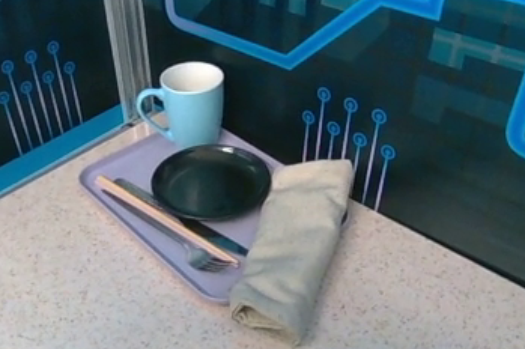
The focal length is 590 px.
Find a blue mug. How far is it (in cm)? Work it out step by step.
Position in the image: (191, 88)
Endpoints: (179, 63), (179, 146)
Size in pixels = 146 - 63 = 83 px
Real size ≈ 11.2 cm
Distance from the camera = focal length * real size / size in pixels = 590 * 11.2 / 83 = 79.6 cm
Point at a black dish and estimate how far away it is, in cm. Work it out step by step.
Position in the image: (205, 182)
Endpoints: (151, 182), (270, 182)
Size in pixels = 270 - 151 = 119 px
Real size ≈ 14.9 cm
Distance from the camera = focal length * real size / size in pixels = 590 * 14.9 / 119 = 73.9 cm
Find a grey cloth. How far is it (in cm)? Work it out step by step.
Position in the image: (306, 208)
Endpoints: (260, 230), (332, 257)
Size in pixels = sqrt((332 - 260)^2 + (257 - 230)^2) = 77 px
Real size ≈ 8.5 cm
Distance from the camera = focal length * real size / size in pixels = 590 * 8.5 / 77 = 65.1 cm
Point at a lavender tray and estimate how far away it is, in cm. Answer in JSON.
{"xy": [134, 163], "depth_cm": 80.9}
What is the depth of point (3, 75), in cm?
79.4
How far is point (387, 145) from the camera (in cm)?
65.9
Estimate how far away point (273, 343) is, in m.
0.576
